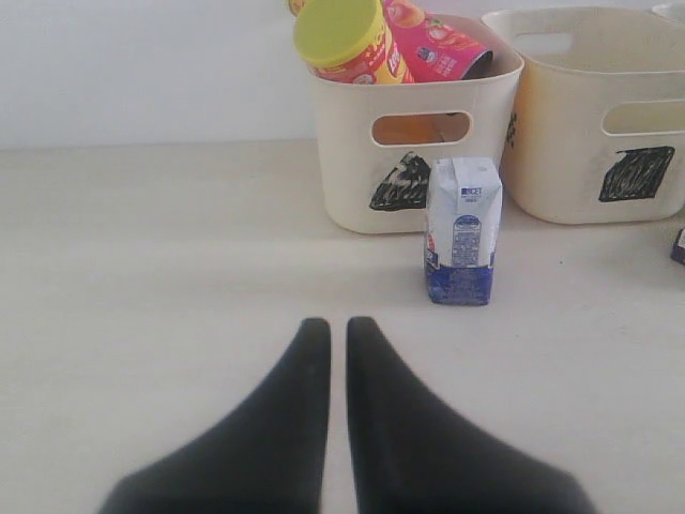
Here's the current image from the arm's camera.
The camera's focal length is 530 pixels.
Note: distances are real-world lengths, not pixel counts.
Estimate the distance that separates pixel [262, 26] and pixel [407, 457]. Write numbers in words.
=> Twenty-four inches
How far is it from pixel [71, 140] over to pixel [377, 379]? Write numbers in words.
=> Twenty-eight inches
depth from camera for pixel [262, 26]
Write numbers in words.
=> Twenty-four inches
How far from the camera would you say pixel [458, 151] is? Write numbers in words.
=> Seventeen inches
Pixel [242, 72] is how far from the camera? Write numbers in words.
=> Twenty-five inches
Please tell me the depth of pixel [71, 140] as seen from the camera. Write numbers in words.
=> Twenty-seven inches
quick q: pixel [377, 379] farther from cam than pixel [107, 485]?
=> No
More than 3.4 inches between the camera and pixel [407, 457]?
=> No
